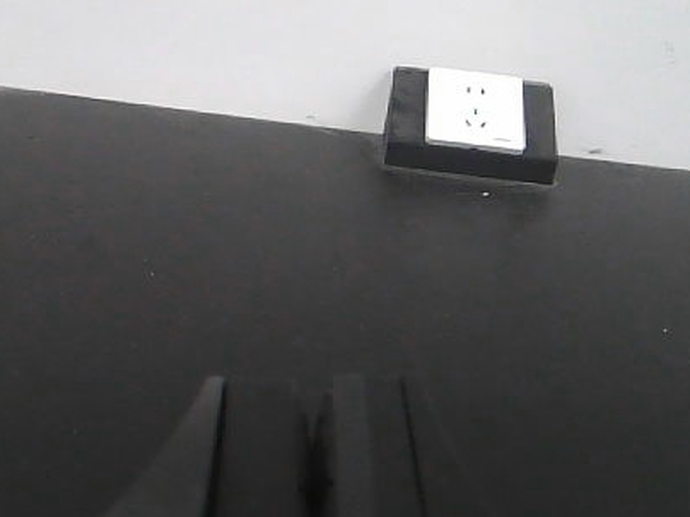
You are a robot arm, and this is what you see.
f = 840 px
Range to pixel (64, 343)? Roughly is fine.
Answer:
about 43 centimeters
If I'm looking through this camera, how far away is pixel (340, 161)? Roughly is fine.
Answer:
about 73 centimeters
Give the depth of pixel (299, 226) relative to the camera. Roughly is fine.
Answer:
about 60 centimeters
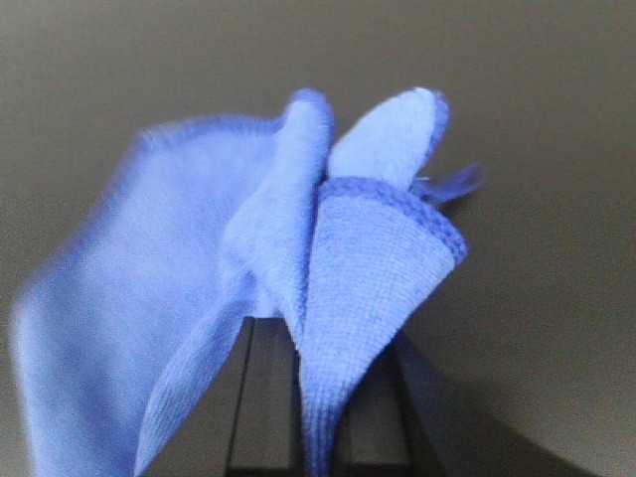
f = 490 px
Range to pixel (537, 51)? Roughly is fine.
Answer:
about 22 centimeters
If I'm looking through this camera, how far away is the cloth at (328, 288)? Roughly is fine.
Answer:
about 10 centimeters
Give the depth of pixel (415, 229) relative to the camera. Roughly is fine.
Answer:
about 11 centimeters
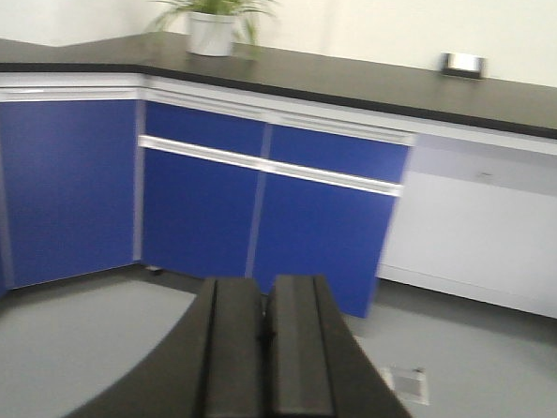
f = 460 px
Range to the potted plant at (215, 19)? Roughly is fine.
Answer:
about 146 centimeters
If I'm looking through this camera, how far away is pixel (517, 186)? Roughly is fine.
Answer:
about 156 centimeters
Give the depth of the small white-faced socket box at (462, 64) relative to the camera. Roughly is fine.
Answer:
about 170 centimeters
